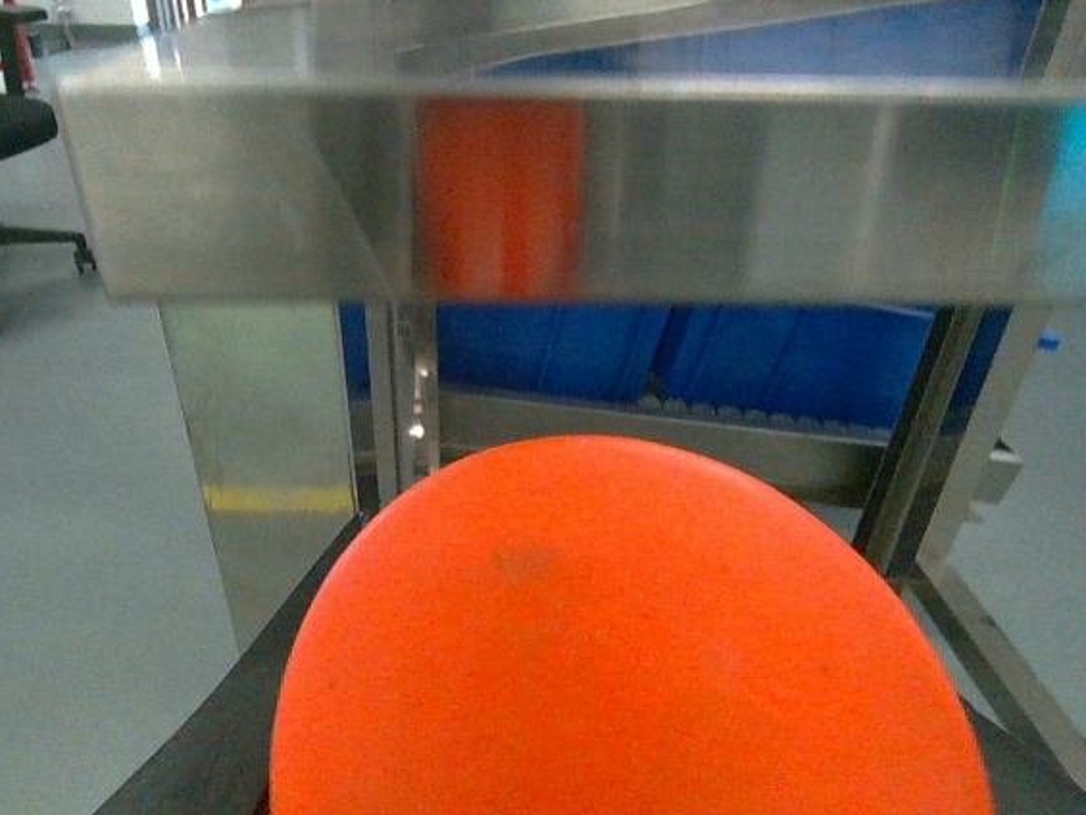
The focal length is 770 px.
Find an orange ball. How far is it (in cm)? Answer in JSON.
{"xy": [583, 623], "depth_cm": 6.6}
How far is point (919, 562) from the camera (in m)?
0.866
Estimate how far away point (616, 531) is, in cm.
7.2
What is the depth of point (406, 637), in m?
0.067
